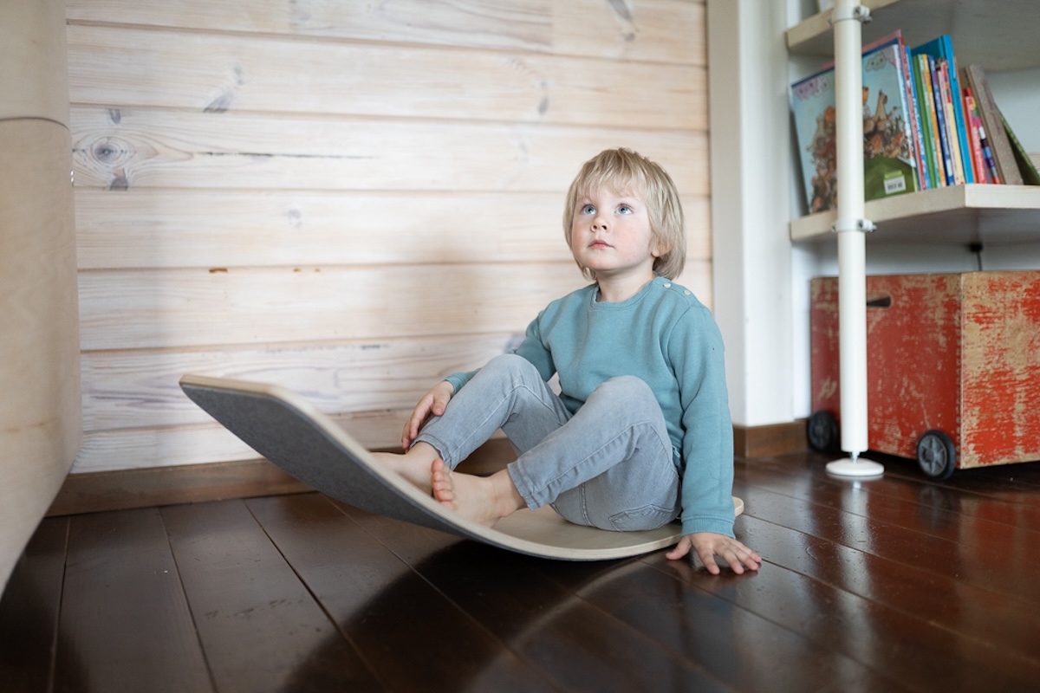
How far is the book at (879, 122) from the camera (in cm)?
156.5
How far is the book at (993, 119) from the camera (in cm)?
152.8
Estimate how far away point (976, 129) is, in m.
1.522
